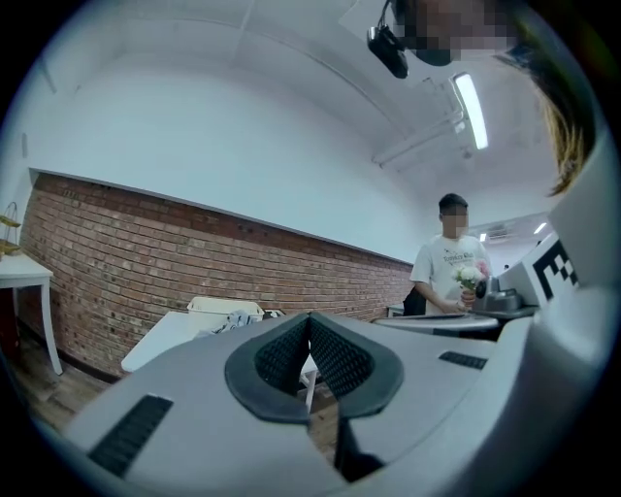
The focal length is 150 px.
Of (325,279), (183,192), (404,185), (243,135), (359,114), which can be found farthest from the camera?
(404,185)

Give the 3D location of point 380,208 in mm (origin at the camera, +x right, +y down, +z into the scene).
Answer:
(919, -467, 1722)

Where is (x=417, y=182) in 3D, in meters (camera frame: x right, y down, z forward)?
(2.263, -1.286, 2.490)

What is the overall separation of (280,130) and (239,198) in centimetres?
75.8

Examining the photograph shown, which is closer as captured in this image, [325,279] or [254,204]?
[254,204]

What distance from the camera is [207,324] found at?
0.50 meters

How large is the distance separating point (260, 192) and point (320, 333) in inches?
39.32

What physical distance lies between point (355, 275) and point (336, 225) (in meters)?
0.61

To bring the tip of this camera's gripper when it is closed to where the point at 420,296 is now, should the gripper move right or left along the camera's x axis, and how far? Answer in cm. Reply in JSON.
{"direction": "right", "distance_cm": 120.3}

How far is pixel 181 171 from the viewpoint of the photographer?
667 millimetres

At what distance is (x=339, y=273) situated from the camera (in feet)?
4.58

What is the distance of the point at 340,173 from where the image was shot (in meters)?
1.39

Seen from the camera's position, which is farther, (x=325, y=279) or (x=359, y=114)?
(x=359, y=114)

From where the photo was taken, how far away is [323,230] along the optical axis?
118.5 cm

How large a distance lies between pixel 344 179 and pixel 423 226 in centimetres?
250.6

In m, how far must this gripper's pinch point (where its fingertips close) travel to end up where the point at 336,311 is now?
1.37

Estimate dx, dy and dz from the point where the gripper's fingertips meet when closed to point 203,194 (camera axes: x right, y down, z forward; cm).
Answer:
(-63.4, -35.3, 62.8)

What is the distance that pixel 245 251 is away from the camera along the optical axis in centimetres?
97.0

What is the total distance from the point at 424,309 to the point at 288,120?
231.9cm

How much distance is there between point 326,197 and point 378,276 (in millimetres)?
1220

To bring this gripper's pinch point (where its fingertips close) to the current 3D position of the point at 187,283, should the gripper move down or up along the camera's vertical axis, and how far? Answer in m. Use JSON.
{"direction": "down", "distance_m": 0.191}

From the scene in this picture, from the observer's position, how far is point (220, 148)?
0.80 m

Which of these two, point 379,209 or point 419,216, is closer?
point 379,209

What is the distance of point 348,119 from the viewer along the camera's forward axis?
1.59m

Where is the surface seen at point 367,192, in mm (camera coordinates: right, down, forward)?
(693, -617, 1605)

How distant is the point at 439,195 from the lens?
257.8 cm

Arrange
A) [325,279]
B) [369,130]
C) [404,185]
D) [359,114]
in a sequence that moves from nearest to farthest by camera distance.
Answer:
[325,279], [359,114], [369,130], [404,185]
